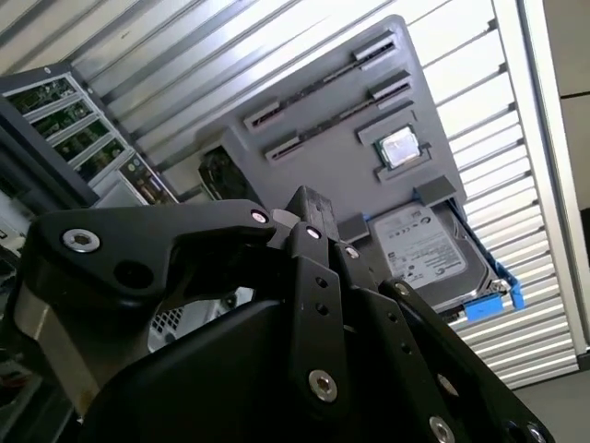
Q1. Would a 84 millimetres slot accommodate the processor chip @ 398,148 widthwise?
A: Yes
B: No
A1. A: Yes

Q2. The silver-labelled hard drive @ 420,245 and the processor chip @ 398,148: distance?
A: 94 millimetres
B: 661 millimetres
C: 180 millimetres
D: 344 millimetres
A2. A: 94 millimetres

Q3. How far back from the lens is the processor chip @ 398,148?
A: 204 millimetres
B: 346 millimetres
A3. B: 346 millimetres

